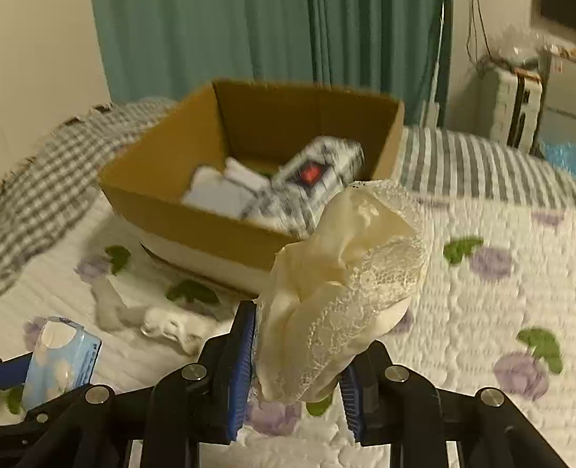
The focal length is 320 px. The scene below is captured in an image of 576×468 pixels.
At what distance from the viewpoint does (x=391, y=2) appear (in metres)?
1.550

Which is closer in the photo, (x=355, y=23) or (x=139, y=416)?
(x=139, y=416)

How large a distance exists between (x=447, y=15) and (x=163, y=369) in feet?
7.054

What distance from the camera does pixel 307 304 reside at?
0.088 meters

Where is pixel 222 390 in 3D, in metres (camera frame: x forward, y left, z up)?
(0.072, 0.016, -0.038)

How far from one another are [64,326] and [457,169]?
0.429 meters

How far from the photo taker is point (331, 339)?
81mm

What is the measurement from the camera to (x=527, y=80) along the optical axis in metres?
1.134

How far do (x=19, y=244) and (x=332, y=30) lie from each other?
82.92 inches

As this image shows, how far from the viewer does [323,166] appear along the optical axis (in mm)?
244

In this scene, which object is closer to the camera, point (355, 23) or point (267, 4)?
point (267, 4)

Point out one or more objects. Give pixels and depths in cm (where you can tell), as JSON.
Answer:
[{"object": "box", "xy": [169, 201], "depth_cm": 20.8}, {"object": "cream lace cloth", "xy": [342, 285]}, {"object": "patterned pack", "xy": [316, 175], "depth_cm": 23.7}, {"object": "white quilt", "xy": [531, 296], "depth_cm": 21.6}]

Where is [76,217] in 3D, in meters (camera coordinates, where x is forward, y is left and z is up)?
(0.360, 0.277, 0.020)

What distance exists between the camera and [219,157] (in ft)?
1.284

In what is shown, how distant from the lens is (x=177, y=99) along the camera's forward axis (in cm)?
107.0

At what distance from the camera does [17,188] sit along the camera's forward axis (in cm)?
33.6

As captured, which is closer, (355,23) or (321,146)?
(321,146)

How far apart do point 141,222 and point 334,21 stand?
2083 mm
